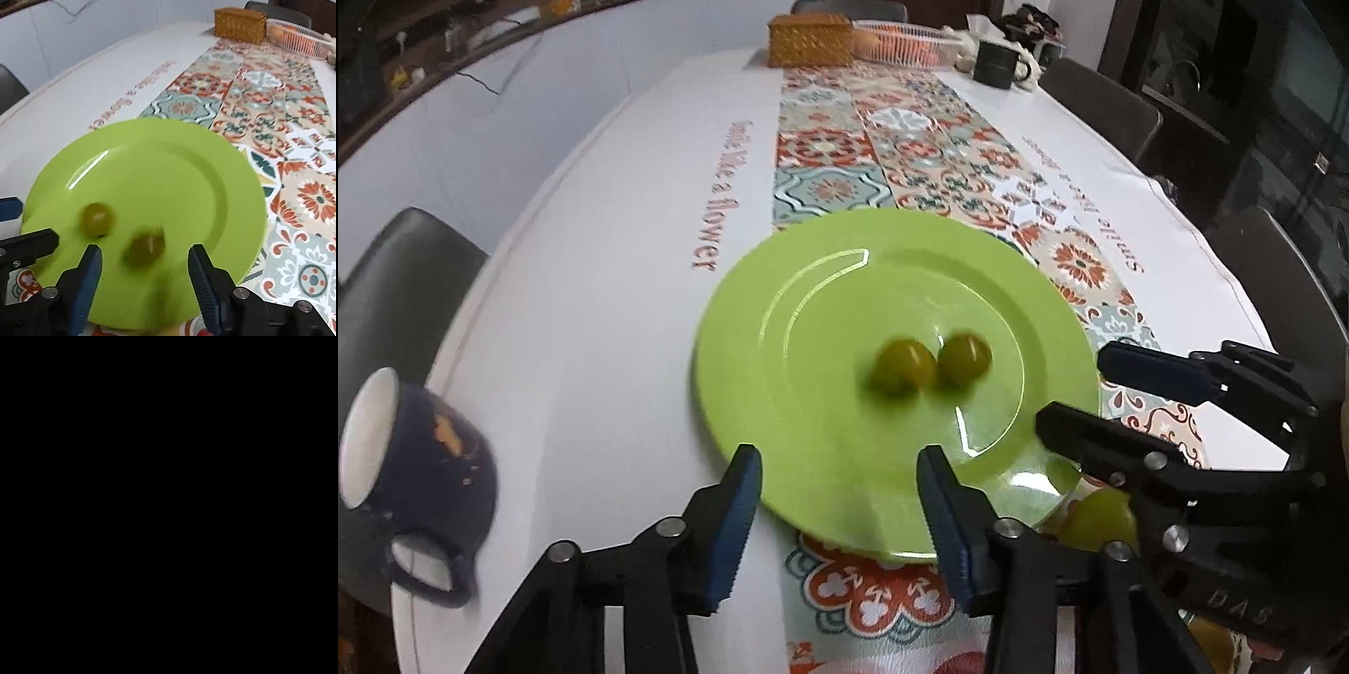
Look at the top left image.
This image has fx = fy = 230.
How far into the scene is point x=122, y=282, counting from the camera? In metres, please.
0.146 m from the camera.
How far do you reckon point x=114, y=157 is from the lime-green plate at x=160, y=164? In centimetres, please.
approx 5.2 cm
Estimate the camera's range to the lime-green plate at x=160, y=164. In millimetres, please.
It's roughly 230 mm from the lens.
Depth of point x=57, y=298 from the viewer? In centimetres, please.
It's about 6.4 cm away.
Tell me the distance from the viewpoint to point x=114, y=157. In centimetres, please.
Maybe 24.0 cm.
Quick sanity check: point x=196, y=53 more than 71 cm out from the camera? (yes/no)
No.
